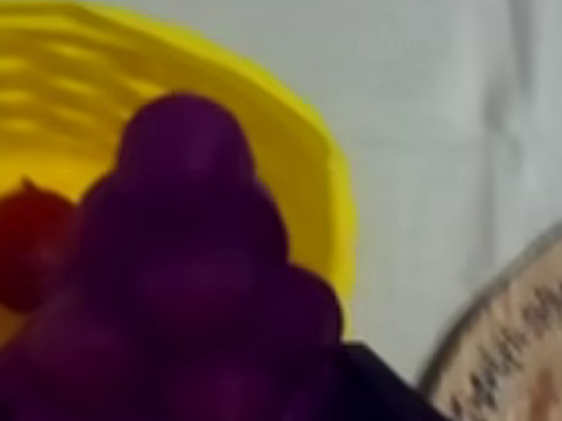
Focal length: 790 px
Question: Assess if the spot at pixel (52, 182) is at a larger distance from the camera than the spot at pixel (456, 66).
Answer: nope

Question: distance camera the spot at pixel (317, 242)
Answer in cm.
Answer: around 24.7 cm

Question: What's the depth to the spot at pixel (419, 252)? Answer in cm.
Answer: around 35.2 cm

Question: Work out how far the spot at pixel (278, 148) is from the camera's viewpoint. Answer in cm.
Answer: around 25.2 cm

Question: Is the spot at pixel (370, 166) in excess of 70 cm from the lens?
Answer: nope

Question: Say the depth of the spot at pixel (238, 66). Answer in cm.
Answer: around 23.9 cm

